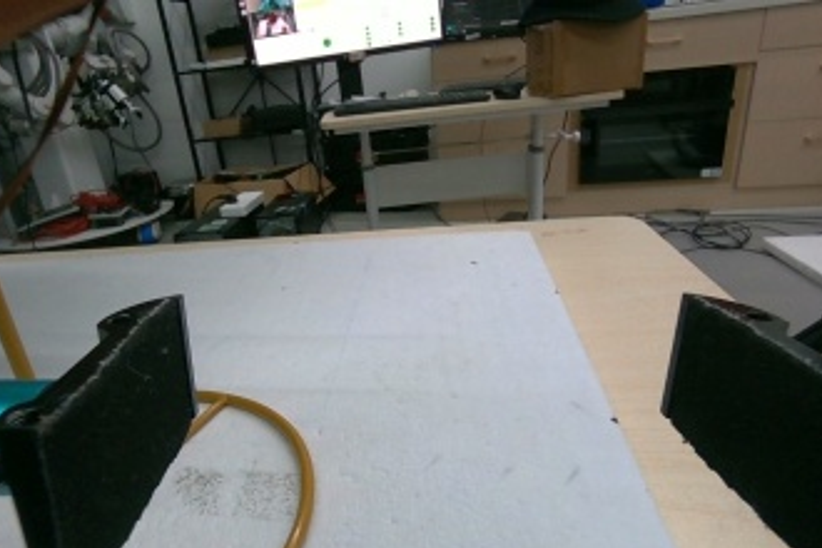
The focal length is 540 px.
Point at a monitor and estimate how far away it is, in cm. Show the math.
Pixel: (302, 31)
Edge pixels: (250, 33), (439, 33)
Size in pixels = 439 - 250 = 189 px
Actual size ≈ 59.4 cm
Distance from the camera = focal length · actual size / size in pixels = 540 · 59.4 / 189 = 169.7 cm
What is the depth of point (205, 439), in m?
0.244
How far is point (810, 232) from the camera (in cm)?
216.1
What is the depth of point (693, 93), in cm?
237.2
